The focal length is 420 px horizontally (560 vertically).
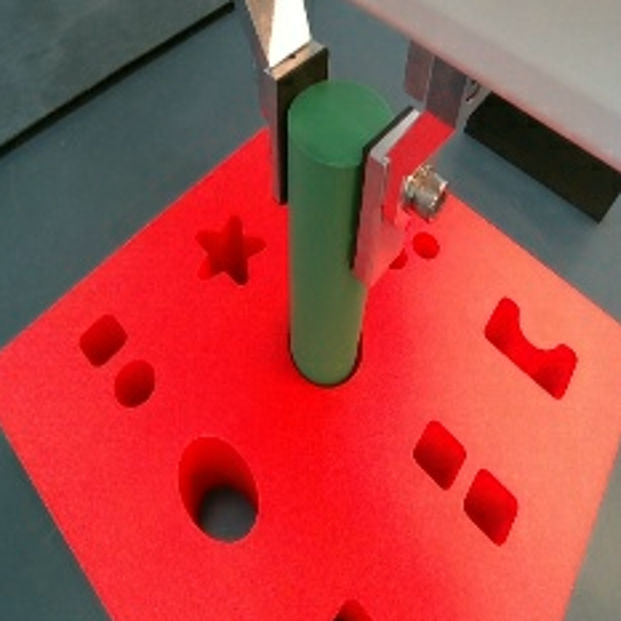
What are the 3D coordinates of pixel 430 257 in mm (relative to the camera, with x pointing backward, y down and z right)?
(-237, -23, 68)

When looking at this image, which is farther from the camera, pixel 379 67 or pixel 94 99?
pixel 379 67

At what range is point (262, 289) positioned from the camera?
8.26 inches

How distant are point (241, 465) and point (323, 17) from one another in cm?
37.5

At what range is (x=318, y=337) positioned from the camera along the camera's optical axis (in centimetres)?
16.6

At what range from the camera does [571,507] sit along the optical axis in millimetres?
170

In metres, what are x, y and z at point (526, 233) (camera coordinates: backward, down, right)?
(-0.306, -0.043, 0.159)

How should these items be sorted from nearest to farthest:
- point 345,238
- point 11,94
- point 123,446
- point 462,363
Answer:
1. point 345,238
2. point 123,446
3. point 462,363
4. point 11,94

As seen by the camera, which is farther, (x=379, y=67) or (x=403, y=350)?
(x=379, y=67)

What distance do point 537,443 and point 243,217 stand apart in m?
0.166

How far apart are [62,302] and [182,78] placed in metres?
0.226

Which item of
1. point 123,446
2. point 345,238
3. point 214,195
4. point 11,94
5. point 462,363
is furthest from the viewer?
point 11,94

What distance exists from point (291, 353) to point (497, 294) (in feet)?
0.360

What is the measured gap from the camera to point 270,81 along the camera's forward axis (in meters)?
0.125

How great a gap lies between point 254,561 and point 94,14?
1.169ft

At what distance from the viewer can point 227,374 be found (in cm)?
18.8

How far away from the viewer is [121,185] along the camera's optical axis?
30.6 cm

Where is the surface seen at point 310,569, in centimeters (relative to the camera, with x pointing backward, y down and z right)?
(-15.5, 7.2, 0.0)

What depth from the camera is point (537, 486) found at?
0.173 metres

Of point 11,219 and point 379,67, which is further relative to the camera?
point 379,67

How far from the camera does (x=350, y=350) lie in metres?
0.177

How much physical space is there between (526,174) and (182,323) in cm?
28.6

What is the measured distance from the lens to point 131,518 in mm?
159
